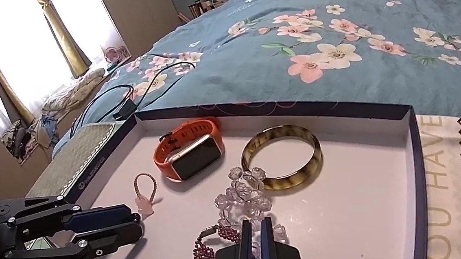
Query: Please estimate how far the blue flowered quilt at <372, 28> lies from the orange watch at <184, 151>. (Unit: cm)
Result: 61.8
Query: In the real world, how wide is the orange watch? (Unit: cm)
Result: 6.1
